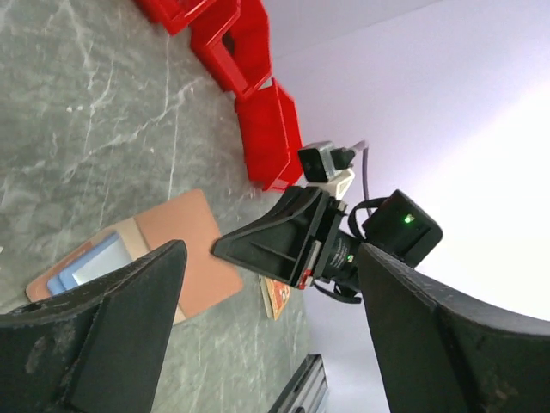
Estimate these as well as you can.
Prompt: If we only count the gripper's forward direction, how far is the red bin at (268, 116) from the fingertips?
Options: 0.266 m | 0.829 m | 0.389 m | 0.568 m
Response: 0.389 m

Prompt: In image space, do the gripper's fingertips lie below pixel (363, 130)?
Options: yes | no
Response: yes

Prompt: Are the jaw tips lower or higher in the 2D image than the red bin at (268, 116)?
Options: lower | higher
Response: lower

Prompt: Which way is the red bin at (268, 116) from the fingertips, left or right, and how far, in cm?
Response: left: 1.5 cm

